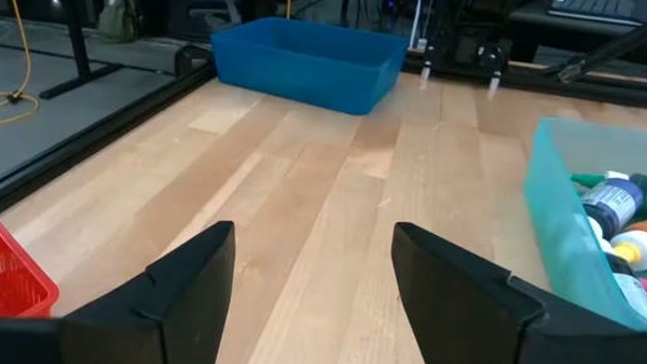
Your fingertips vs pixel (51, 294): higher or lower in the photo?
higher
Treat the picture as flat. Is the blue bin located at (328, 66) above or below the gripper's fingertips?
above
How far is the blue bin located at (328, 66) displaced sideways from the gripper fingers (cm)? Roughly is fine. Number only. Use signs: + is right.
+6
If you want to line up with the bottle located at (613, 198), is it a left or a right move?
right
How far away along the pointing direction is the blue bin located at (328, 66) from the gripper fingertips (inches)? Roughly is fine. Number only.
17
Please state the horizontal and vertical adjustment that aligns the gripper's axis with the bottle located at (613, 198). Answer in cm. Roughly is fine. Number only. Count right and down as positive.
[+27, +8]
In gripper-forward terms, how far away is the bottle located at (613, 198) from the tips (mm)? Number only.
205
